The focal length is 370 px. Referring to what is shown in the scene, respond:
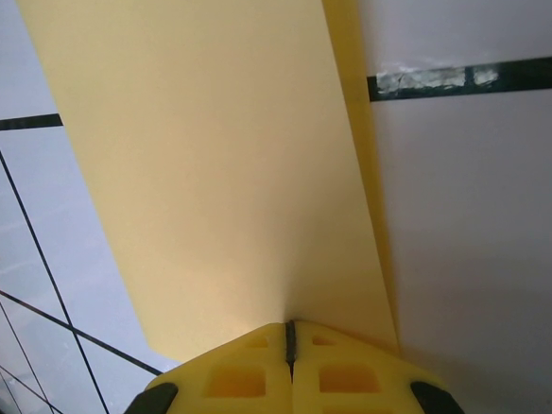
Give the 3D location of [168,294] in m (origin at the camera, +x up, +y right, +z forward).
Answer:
(-0.028, -0.034, 0.119)

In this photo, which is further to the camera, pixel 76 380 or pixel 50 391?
pixel 50 391

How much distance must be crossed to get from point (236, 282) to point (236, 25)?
0.199 feet

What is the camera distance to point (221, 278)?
0.100 m

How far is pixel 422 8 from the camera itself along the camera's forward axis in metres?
0.052

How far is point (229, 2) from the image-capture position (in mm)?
68

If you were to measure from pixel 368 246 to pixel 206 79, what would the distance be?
4.7 cm

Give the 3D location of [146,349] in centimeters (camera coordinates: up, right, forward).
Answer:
(-5.6, -5.0, 14.6)

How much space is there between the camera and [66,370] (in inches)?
8.63

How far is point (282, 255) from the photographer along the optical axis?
85 millimetres

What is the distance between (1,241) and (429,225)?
0.216 m

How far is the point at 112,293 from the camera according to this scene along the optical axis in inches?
5.68

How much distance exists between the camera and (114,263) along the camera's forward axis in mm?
134

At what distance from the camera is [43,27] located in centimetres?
10.4

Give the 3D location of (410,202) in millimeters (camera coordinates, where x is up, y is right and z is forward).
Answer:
(1, 23, 64)

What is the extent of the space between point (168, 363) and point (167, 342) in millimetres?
14

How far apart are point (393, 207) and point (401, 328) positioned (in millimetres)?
27

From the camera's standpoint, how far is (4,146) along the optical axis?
0.492 feet

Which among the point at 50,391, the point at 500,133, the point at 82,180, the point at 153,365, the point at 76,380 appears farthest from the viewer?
the point at 50,391

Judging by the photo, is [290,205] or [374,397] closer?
[374,397]

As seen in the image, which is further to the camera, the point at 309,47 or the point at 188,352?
the point at 188,352

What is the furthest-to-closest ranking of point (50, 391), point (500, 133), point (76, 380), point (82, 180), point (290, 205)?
point (50, 391)
point (76, 380)
point (82, 180)
point (290, 205)
point (500, 133)

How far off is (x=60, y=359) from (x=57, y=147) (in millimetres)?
150
